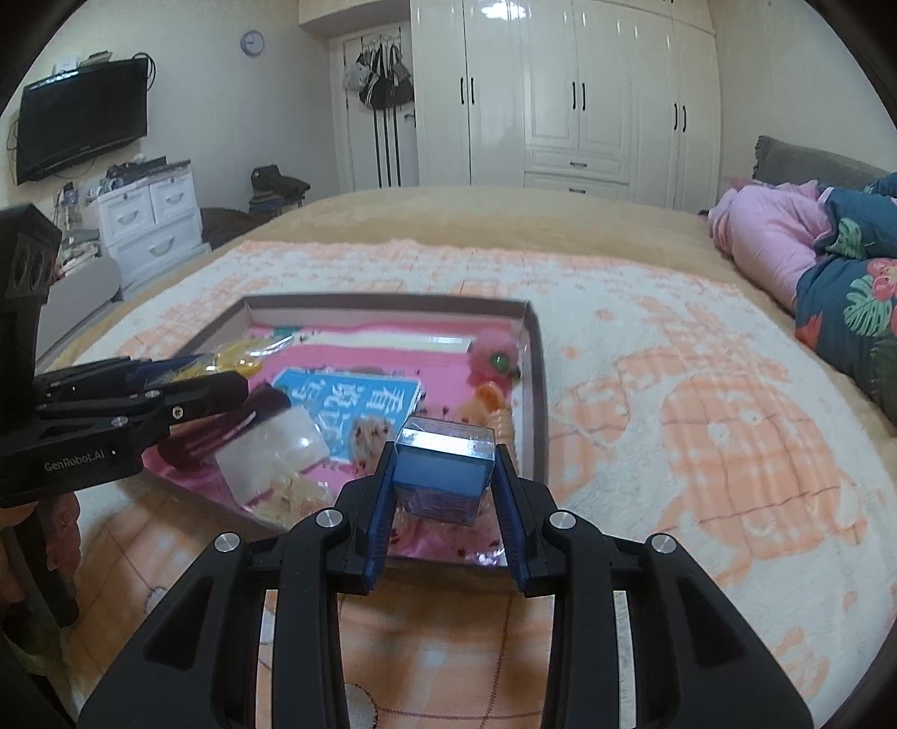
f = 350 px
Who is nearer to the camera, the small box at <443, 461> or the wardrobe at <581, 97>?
small box

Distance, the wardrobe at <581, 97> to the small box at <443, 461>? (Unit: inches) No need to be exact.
106

